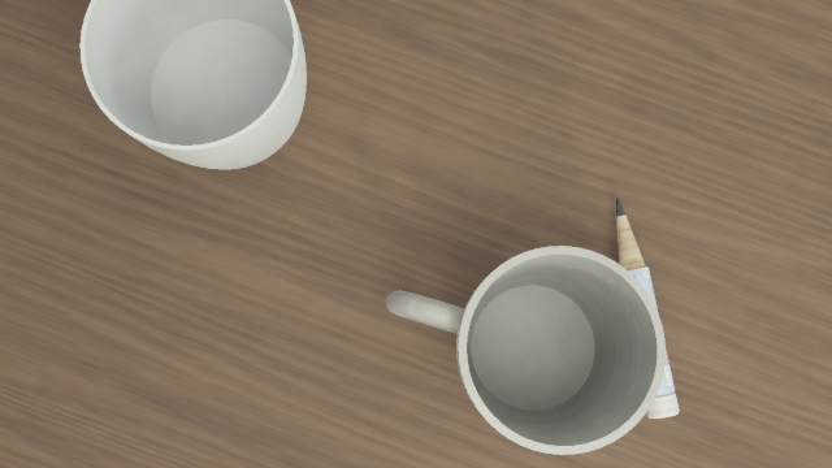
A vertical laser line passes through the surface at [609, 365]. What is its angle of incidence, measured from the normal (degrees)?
82°
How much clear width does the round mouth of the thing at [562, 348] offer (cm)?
7.5 cm
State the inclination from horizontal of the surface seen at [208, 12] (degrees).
81°
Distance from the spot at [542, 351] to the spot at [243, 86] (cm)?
19.9 cm
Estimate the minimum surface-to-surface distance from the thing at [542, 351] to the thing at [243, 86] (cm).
8.8 cm
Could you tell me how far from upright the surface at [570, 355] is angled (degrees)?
90°
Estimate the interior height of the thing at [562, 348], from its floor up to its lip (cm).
8.8 cm
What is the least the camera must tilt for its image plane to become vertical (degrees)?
83°
